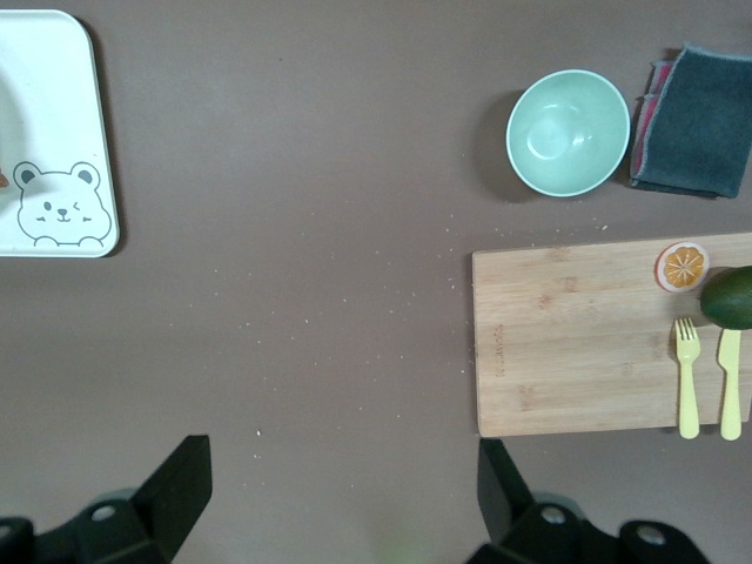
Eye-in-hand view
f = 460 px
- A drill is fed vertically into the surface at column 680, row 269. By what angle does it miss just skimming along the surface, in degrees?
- 89 degrees
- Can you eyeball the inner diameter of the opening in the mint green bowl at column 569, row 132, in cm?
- 10.8 cm
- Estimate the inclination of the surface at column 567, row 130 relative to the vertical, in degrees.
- 73 degrees
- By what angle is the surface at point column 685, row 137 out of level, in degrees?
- 6 degrees
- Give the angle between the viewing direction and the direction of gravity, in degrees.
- 14 degrees
